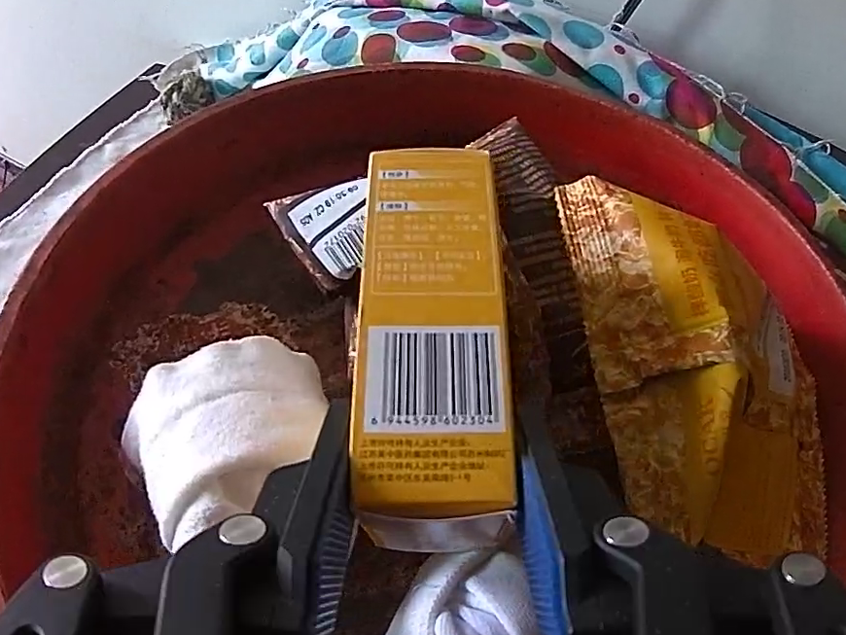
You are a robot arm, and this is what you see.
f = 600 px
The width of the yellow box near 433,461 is 0.030 m.
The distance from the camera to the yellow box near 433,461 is 0.105 m.
